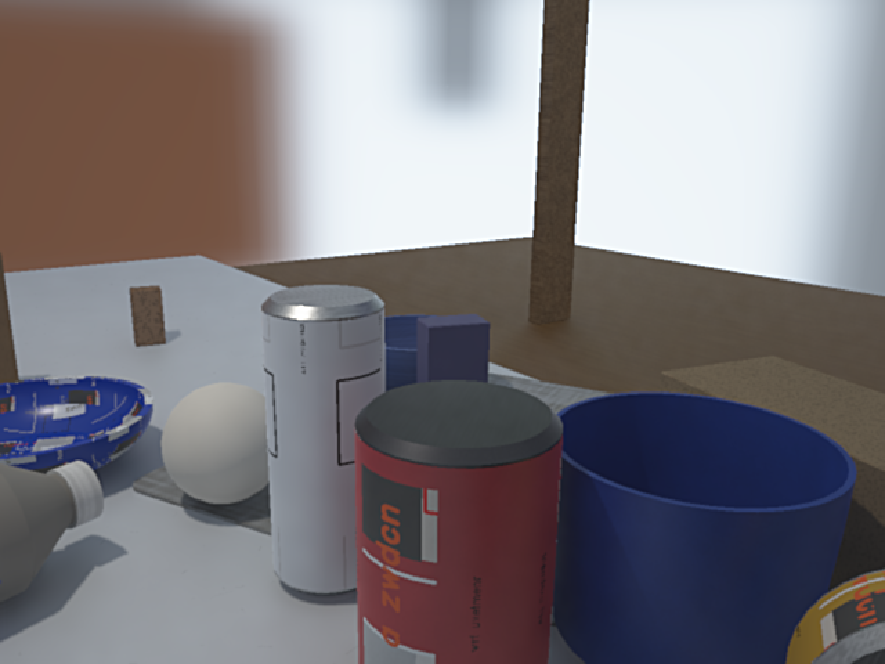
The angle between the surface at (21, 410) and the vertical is 42 deg.
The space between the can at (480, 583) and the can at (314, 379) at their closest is 2.6 cm.
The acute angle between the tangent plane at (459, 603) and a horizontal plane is 90 deg.
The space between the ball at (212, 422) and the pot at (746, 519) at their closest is 15.7 cm.
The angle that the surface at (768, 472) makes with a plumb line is 4 deg.
